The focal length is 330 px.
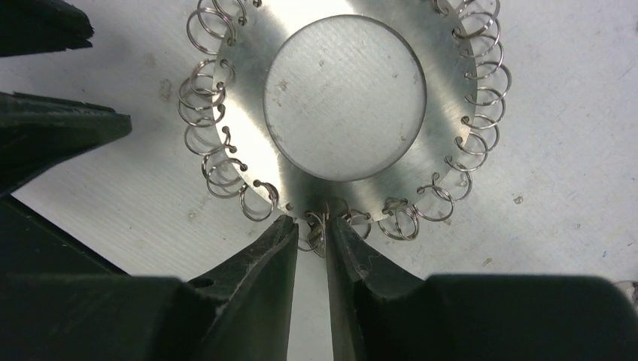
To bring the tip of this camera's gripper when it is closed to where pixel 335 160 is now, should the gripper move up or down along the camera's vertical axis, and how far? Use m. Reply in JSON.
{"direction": "up", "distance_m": 0.029}

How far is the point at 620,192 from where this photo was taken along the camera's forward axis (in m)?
0.19

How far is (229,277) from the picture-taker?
0.248ft

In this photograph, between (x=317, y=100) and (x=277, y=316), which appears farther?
(x=317, y=100)

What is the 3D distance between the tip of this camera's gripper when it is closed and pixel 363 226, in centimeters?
5.8

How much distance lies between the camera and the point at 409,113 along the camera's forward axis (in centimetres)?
17.9

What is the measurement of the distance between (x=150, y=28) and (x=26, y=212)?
5.23 inches

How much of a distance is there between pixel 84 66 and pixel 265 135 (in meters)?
0.10

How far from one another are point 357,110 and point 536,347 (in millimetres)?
157

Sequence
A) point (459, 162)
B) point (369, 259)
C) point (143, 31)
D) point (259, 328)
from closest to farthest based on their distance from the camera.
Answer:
1. point (259, 328)
2. point (369, 259)
3. point (143, 31)
4. point (459, 162)

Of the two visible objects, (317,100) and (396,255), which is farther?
(396,255)

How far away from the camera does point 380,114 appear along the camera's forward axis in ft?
0.59

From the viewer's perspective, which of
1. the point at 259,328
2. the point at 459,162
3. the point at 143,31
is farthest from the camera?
the point at 459,162

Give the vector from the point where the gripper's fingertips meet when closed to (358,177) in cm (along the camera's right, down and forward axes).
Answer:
(2.7, -2.0, 3.9)

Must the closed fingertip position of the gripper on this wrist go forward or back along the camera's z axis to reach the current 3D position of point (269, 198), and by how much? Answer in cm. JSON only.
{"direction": "forward", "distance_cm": 4.0}

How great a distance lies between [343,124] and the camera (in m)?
0.18

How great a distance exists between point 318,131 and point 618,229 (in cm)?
19.5

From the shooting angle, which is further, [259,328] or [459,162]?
[459,162]

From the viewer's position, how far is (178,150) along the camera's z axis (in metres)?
0.18

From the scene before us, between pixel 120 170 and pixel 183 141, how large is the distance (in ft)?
0.14

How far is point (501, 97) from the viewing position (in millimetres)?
167

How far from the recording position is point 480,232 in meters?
0.20

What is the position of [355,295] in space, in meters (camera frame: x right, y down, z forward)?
(0.007, 0.022, 0.062)

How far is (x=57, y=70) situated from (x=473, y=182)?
0.24 meters

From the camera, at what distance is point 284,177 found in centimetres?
18.7

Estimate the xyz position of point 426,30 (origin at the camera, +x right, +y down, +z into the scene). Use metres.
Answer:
(0.056, -0.077, 0.166)

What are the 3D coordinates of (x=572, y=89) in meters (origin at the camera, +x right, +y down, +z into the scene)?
(0.140, -0.049, 0.177)
